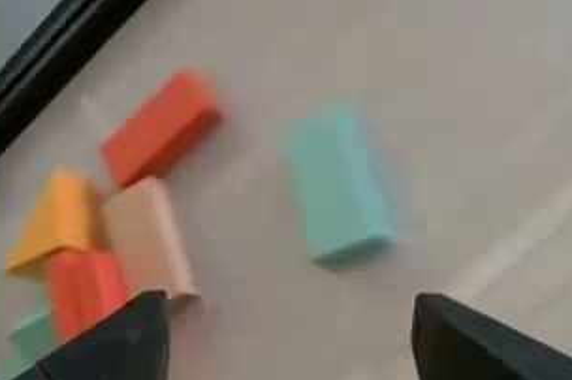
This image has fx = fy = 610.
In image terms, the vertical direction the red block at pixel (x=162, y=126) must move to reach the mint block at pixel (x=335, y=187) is down.
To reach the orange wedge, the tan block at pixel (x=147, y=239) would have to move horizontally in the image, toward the left.
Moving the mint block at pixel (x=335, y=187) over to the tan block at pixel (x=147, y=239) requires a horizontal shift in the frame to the left.
